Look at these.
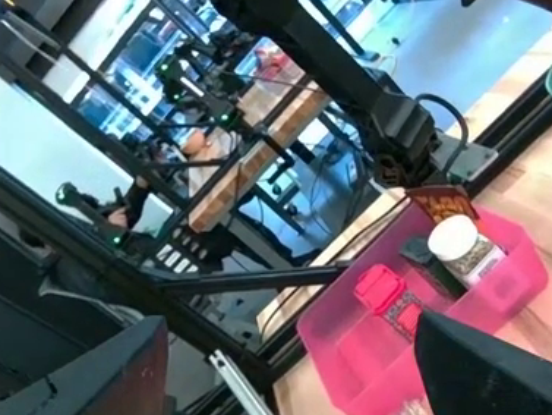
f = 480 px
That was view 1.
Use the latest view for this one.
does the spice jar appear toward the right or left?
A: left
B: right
B
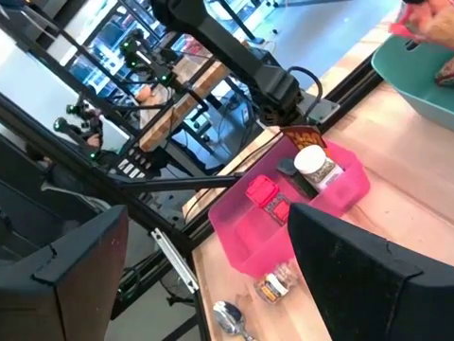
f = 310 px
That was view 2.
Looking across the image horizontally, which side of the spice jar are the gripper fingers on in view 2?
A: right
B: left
B
